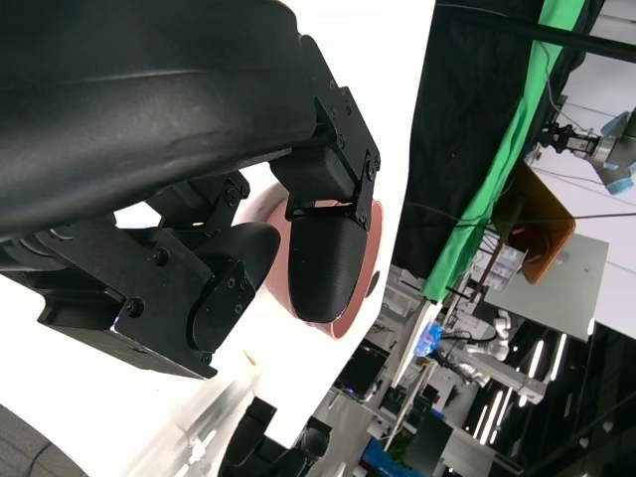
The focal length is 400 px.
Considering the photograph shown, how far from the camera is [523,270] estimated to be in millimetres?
1185

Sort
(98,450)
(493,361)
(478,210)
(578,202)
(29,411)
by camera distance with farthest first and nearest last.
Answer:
1. (493,361)
2. (578,202)
3. (478,210)
4. (98,450)
5. (29,411)

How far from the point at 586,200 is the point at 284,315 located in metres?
2.035

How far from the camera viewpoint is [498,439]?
4.665 meters

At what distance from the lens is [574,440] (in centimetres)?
428.0

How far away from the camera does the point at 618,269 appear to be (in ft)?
6.932

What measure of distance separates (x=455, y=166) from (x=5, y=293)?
0.891 m

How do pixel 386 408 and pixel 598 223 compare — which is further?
pixel 386 408

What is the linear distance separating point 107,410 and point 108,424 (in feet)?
0.042

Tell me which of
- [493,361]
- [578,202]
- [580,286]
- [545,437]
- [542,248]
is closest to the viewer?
[542,248]

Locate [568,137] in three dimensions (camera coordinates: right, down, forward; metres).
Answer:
(0.727, -0.300, 1.157)

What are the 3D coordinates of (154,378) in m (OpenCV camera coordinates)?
(-0.121, 0.100, 0.281)

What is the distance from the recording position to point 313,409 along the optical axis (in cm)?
77.3

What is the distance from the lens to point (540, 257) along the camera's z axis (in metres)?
1.119

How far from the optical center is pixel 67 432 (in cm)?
22.7

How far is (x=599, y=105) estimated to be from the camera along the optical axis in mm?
1723

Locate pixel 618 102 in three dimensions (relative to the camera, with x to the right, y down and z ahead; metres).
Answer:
(1.276, -0.588, 1.685)

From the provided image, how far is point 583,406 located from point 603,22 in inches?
170.61

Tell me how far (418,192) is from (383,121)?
56.7 cm

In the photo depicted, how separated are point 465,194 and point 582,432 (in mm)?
4703

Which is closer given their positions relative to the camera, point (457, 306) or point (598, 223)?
point (598, 223)

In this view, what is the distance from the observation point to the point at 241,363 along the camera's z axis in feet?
1.313

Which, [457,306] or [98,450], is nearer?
[98,450]
